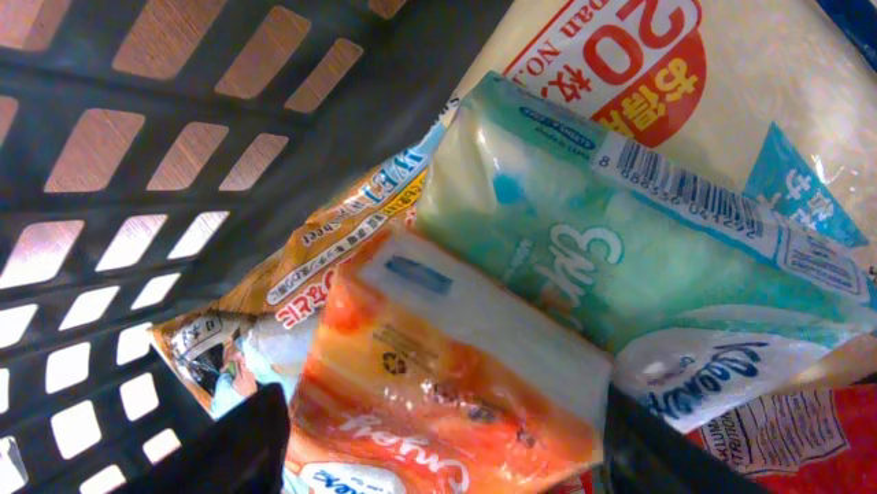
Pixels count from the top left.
If a pointer moved straight across the picture from right to left, would it pass the orange pack at (452, 358) before the teal pack at (618, 261)? Answer: No
Reading the objects left to right like words in a sentence, does the orange pack at (452, 358) come before or after the teal pack at (618, 261)? Answer: Before
Taking the top-left corner as the origin, which would have the minimum y pixel coordinate, the teal pack at (618, 261) or the orange pack at (452, 358)? Answer: The teal pack
